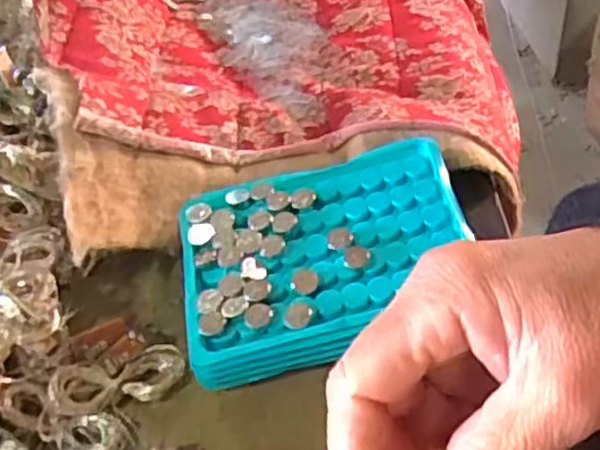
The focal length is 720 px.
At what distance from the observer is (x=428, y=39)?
17.86 inches

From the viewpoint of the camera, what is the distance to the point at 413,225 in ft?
1.104

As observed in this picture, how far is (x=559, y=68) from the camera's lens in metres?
1.386

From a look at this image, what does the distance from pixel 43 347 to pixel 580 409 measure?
0.232 m

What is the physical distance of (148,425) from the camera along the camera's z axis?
0.325 m

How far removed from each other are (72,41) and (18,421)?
0.217m

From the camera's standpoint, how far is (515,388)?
8.35 inches

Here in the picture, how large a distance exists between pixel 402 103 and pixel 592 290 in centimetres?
21.9

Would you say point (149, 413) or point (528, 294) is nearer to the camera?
point (528, 294)

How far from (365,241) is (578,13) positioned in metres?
1.131

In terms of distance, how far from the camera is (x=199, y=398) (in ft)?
1.083

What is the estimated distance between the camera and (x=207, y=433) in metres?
0.322

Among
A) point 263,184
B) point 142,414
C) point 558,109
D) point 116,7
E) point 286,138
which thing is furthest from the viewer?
point 558,109

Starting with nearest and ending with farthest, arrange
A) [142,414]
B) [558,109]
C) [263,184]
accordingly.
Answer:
[142,414], [263,184], [558,109]

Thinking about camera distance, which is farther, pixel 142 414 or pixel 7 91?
pixel 7 91

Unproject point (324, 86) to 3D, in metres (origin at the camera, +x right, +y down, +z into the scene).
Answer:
(0.016, -0.084, 0.434)

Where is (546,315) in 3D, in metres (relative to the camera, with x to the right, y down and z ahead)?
(0.073, 0.027, 0.208)

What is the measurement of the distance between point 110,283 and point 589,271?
0.244m

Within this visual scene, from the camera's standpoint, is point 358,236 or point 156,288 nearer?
point 358,236

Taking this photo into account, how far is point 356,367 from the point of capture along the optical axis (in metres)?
0.221

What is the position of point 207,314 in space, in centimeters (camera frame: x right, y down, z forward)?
(-3.7, 3.7, 31.9)

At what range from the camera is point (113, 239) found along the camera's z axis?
35.6cm

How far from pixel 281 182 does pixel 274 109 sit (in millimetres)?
77
